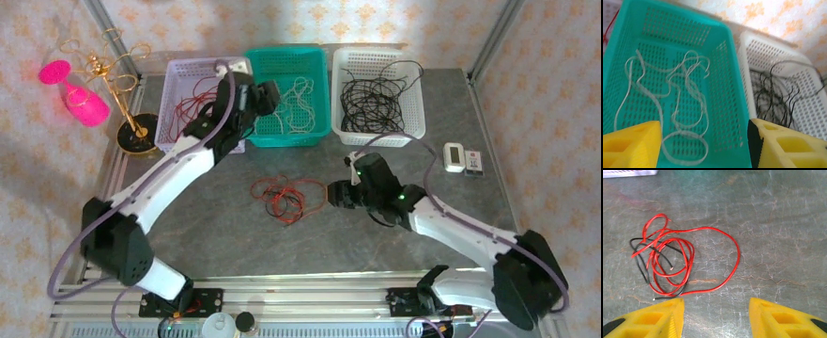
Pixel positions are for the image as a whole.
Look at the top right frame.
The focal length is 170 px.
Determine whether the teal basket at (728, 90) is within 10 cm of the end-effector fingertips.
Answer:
No.
